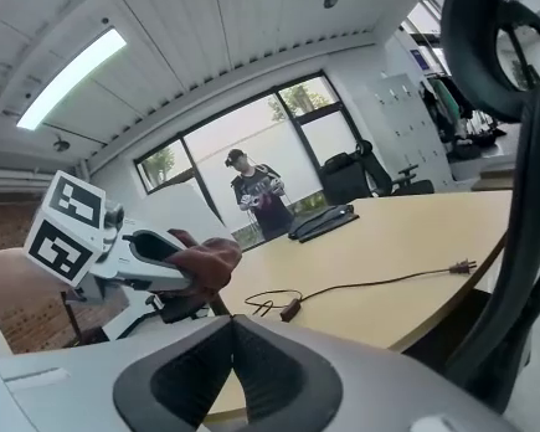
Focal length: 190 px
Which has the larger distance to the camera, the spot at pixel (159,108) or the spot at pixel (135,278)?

the spot at pixel (159,108)

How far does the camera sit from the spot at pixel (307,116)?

about 285 centimetres

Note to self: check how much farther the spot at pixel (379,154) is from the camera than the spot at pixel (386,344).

about 238 centimetres

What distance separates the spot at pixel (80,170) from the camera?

about 205 centimetres

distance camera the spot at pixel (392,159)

about 240 centimetres

